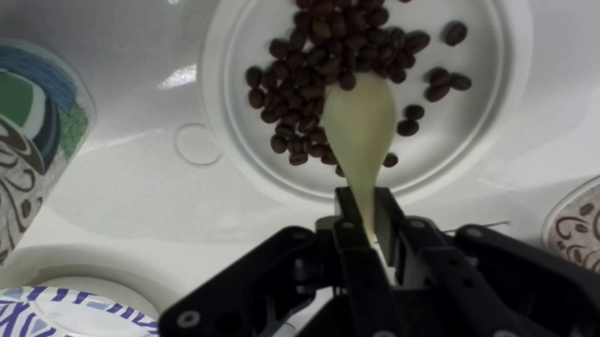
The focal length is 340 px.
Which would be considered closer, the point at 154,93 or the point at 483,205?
the point at 154,93

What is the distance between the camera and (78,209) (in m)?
0.227

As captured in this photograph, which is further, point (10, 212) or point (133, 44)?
point (133, 44)

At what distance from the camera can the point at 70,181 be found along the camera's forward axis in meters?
0.212

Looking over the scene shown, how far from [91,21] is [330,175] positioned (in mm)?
141

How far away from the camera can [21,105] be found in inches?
5.35

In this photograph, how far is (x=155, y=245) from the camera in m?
0.250

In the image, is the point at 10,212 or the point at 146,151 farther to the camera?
the point at 146,151

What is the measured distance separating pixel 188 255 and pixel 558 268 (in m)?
0.226

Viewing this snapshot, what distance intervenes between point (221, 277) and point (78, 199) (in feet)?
0.564

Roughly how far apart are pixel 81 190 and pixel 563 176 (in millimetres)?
295

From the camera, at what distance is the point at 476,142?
191mm

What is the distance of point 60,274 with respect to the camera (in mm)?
273

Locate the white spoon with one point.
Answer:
[361, 122]

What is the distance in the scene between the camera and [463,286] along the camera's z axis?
0.087 meters

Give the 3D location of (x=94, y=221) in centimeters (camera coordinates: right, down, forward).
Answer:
(-14.2, 3.4, 23.4)

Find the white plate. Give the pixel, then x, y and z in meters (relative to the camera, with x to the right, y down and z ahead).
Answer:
(515, 52), at (0.099, -0.055, 0.159)

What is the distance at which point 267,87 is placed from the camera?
0.171 m

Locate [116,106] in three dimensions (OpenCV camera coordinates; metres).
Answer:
(-0.097, -0.034, 0.179)
